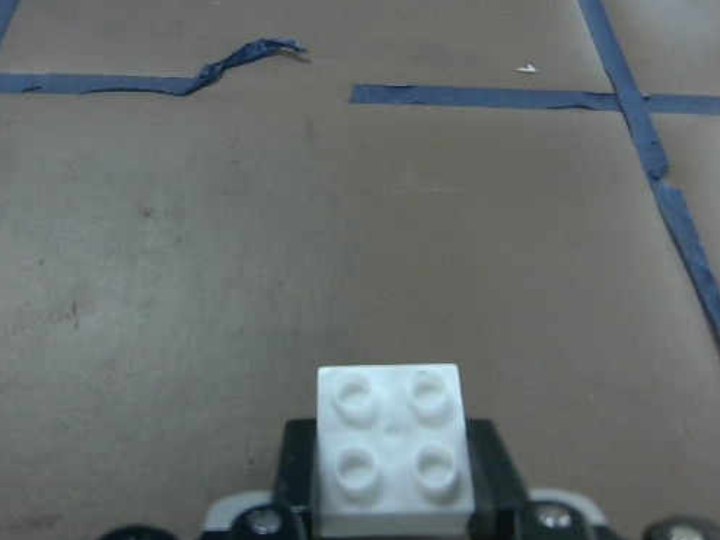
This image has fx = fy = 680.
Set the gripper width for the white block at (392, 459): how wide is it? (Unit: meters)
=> ~0.031 m
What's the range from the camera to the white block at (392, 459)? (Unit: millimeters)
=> ~140 mm
